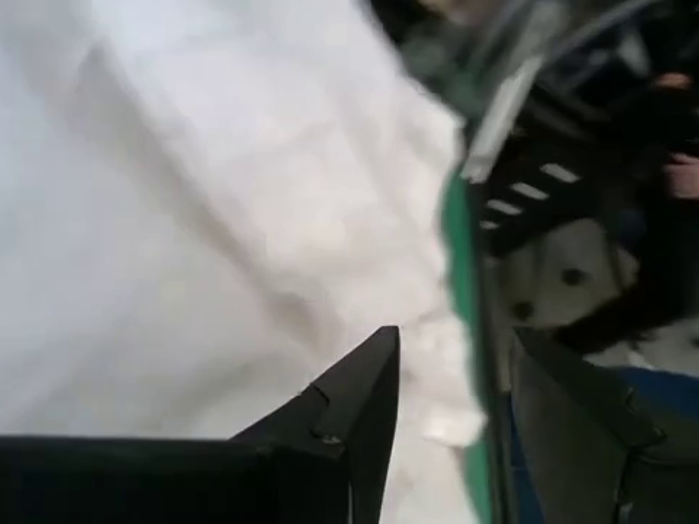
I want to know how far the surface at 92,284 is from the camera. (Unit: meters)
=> 0.216 meters from the camera.
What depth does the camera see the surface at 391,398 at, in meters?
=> Close to 0.087 meters.
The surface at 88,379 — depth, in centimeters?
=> Somewhere near 20.3 centimeters.
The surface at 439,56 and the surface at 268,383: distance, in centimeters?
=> roughly 29.7 centimeters
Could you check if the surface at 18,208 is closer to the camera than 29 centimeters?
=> Yes.
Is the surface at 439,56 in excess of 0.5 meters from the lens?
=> No.
